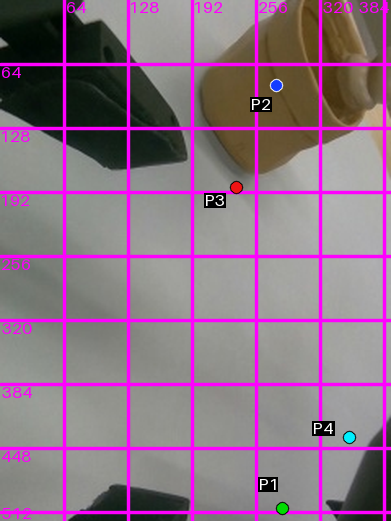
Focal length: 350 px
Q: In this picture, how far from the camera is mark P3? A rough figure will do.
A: 26 centimeters.
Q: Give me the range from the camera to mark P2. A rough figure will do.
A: 20 centimeters.
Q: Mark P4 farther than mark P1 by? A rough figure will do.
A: 7 centimeters.
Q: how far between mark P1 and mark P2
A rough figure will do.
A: 32 centimeters.
